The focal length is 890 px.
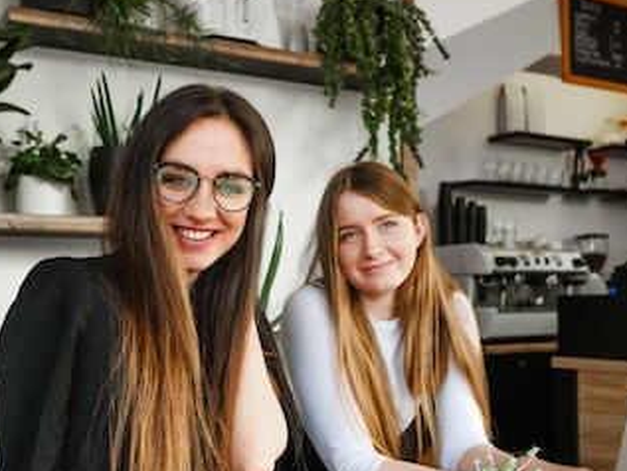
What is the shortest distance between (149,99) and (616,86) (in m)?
3.30

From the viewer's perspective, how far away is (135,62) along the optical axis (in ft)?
9.38

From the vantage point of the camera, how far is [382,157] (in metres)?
3.33

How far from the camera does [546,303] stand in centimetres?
406

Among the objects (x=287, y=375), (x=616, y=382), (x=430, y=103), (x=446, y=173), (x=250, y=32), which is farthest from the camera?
(x=446, y=173)

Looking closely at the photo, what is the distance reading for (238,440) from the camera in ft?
4.16

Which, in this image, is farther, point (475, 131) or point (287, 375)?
point (475, 131)

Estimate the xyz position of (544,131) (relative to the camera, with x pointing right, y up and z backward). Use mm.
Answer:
(1474, 660, -5711)

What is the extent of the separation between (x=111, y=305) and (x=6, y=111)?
163cm

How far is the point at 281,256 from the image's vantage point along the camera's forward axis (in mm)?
3137

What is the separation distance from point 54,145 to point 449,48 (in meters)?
2.45

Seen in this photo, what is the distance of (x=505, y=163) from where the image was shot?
217 inches

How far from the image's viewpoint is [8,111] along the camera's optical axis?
8.44ft

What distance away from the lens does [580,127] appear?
243 inches

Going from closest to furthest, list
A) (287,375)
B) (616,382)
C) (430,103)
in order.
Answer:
(287,375) < (616,382) < (430,103)

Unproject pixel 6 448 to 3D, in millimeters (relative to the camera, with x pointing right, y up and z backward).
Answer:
(-369, -256, -1068)

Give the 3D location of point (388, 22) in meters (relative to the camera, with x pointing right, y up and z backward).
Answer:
(0.25, 0.71, -3.02)

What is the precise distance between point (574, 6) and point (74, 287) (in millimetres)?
4536

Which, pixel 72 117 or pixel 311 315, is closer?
pixel 311 315

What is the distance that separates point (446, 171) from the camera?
535cm

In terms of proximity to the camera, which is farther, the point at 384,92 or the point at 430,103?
the point at 430,103

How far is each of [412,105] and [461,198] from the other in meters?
2.08

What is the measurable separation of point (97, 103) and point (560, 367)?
1556 millimetres
